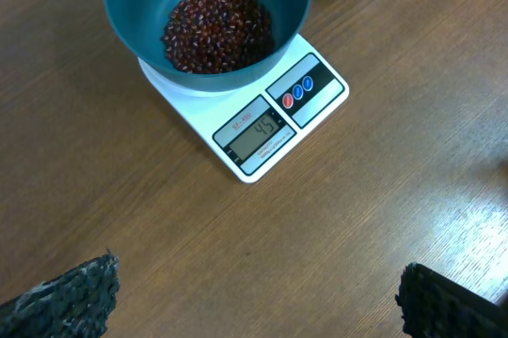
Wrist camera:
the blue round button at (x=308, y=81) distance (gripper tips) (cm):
26.5
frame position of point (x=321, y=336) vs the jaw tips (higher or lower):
lower
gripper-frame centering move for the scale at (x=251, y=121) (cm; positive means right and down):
[-1.2, 2.1]
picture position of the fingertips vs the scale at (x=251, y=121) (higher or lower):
lower
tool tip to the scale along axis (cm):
23.1
